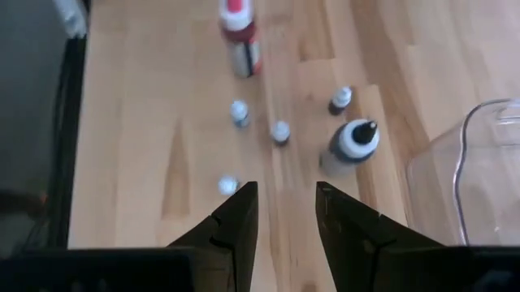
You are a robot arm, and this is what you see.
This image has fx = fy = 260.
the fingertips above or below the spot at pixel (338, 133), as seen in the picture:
below
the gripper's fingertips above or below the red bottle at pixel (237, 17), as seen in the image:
below
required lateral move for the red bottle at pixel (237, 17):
left
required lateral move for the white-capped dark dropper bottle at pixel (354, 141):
right
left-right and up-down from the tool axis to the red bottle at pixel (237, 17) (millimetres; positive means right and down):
(-34, -81)
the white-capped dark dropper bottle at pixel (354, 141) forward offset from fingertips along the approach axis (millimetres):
88
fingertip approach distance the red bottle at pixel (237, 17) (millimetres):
157
